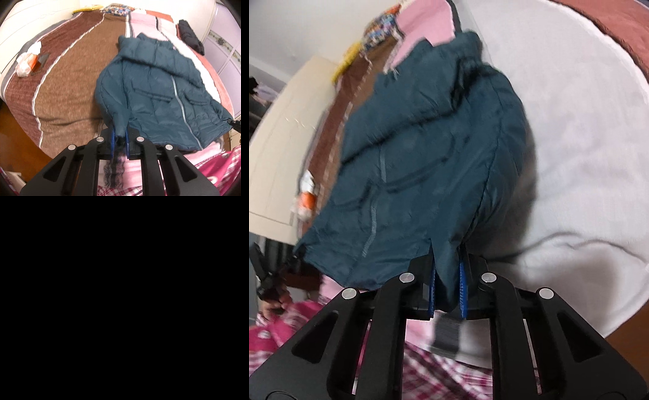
Query: How far is the teal puffer jacket at 158,93 from me, looking through this camera?
Result: 25 centimetres
Query: For this photo, is point 86,98 or point 147,129 closer to the camera?
Result: point 147,129
Query: What's the depth of point 73,30 in this frame?
Result: 51 centimetres
Query: What's the camera's distance to the bed at 68,78?
Result: 27 centimetres
Query: Who's closer to the camera, point 197,104 or point 47,46?
Result: point 197,104
Query: Estimate the camera's range to point 55,67.
Result: 29 centimetres
